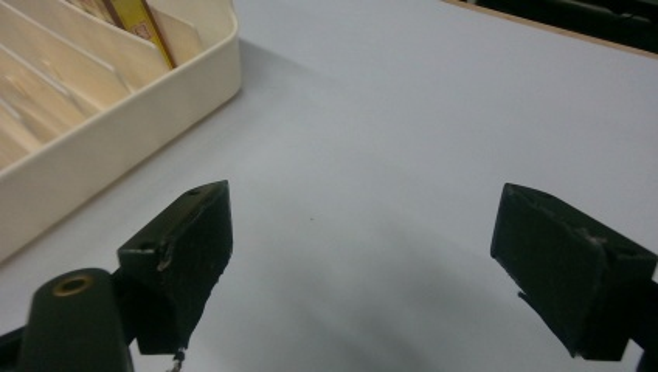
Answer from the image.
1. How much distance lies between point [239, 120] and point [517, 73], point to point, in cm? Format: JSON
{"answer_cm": 23.6}
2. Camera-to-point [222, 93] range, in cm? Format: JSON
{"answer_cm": 23.6}
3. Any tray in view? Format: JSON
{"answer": true}
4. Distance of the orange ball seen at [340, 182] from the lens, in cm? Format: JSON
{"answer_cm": null}
